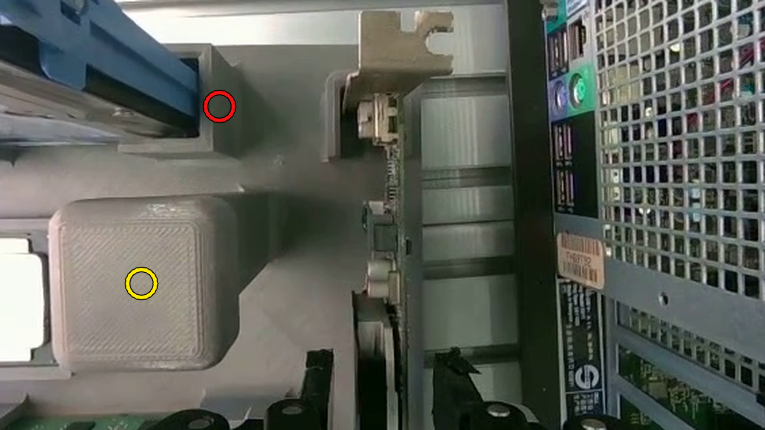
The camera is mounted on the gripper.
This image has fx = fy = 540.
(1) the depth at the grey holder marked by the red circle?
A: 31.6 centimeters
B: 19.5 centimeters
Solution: B
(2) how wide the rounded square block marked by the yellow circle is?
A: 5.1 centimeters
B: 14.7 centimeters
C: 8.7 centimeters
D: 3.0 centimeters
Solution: D
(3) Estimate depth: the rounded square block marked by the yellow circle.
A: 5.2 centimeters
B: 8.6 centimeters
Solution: B
